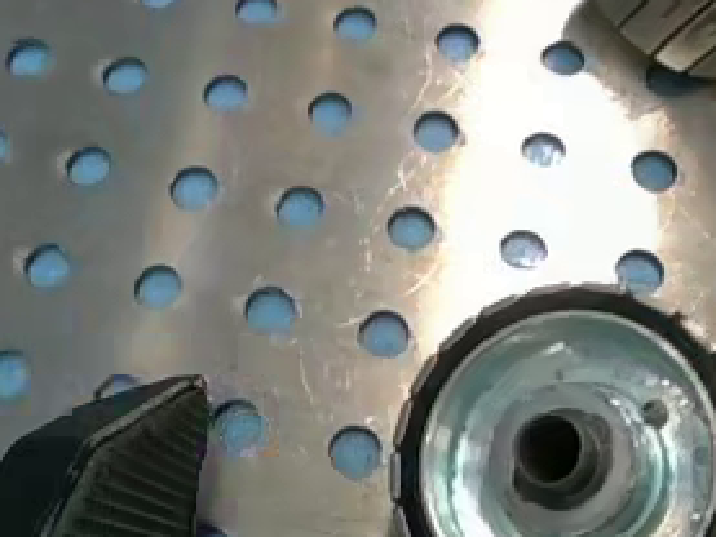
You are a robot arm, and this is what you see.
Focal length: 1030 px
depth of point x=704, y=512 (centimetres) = 9.5
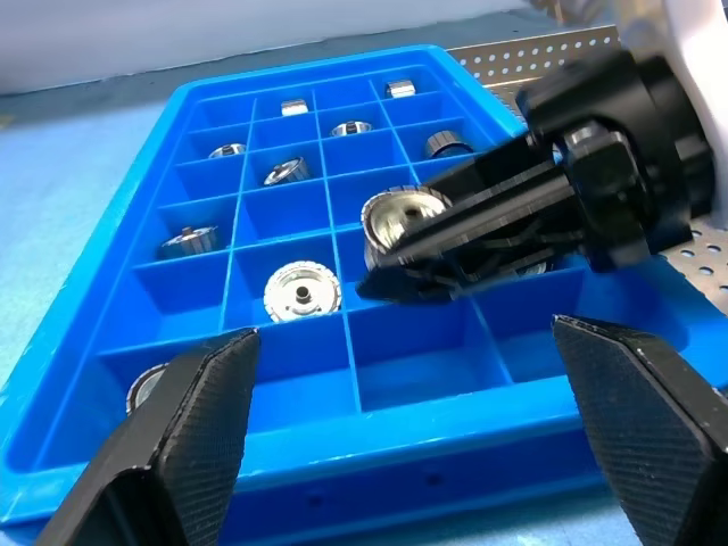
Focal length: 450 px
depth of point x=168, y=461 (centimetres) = 6.1
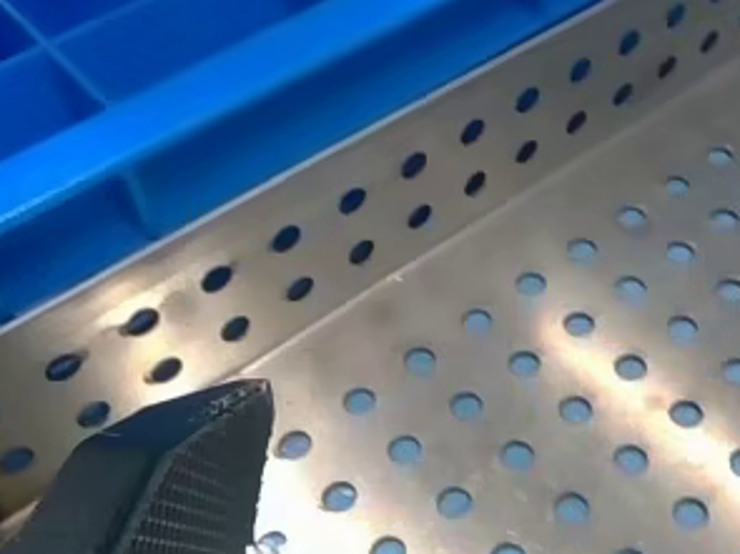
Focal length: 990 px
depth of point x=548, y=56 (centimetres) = 22.4
